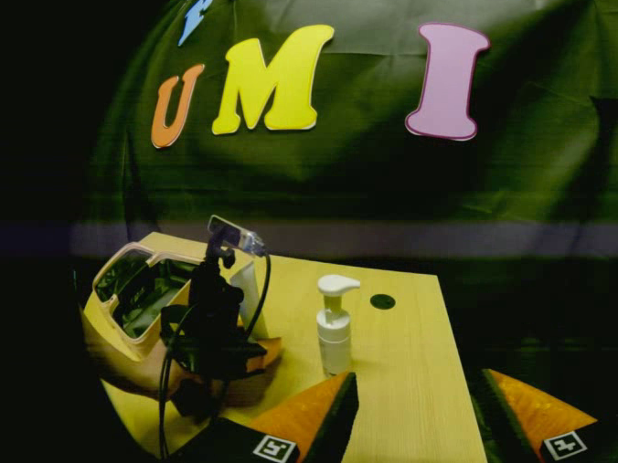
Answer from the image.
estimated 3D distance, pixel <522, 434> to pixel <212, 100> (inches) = 39.4
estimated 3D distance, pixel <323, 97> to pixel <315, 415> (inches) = 30.5
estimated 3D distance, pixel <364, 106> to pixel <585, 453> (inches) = 31.1
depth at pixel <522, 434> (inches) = 2.4
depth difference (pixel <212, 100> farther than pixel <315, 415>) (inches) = 27.8
